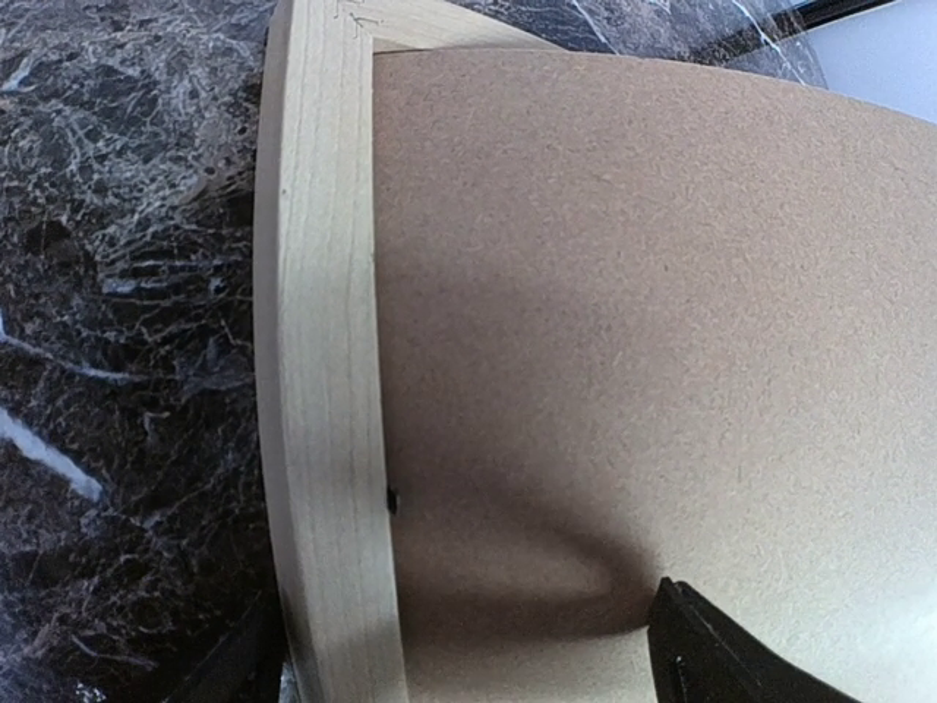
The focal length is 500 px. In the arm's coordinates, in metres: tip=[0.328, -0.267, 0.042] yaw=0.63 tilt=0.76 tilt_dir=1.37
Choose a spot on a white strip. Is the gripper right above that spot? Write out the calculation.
White strip: pixel (21, 431)
Spot straight below the gripper: (455, 612)
Offset right in the image ~ -0.084 m
Offset up in the image ~ 0.039 m
Image right, in the arm's axes = (cos(yaw), sin(yaw)) = (cos(0.63), sin(0.63)) = (0.808, 0.589)
Image up, in the arm's axes = (-sin(yaw), cos(yaw)) = (-0.589, 0.808)
Move = offset right * image right + offset up * image up = -0.084 * (0.808, 0.589) + 0.039 * (-0.589, 0.808) = (-0.091, -0.018) m
Target = tip + move = (0.328, -0.267) + (-0.091, -0.018) = (0.237, -0.285) m
Distance to move = sqrt((-0.091)**2 + (-0.018)**2) = 0.093 m
Lined up (within 0.02 m)? 0.093 >= 0.02, so no
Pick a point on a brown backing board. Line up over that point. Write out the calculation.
Brown backing board: pixel (659, 274)
Spot straight below the gripper: (455, 612)
Offset right in the image ~ 0.038 m
Offset up in the image ~ 0.071 m
Image right, in the arm's axes = (cos(yaw), sin(yaw)) = (cos(0.63), sin(0.63)) = (0.808, 0.589)
Image up, in the arm's axes = (-sin(yaw), cos(yaw)) = (-0.589, 0.808)
Move = offset right * image right + offset up * image up = 0.038 * (0.808, 0.589) + 0.071 * (-0.589, 0.808) = (-0.011, 0.080) m
Target = tip + move = (0.328, -0.267) + (-0.011, 0.080) = (0.317, -0.187) m
Distance to move = sqrt((-0.011)**2 + 0.080**2) = 0.081 m
Lined up before moving (within 0.02 m)? 0.081 >= 0.02, so no
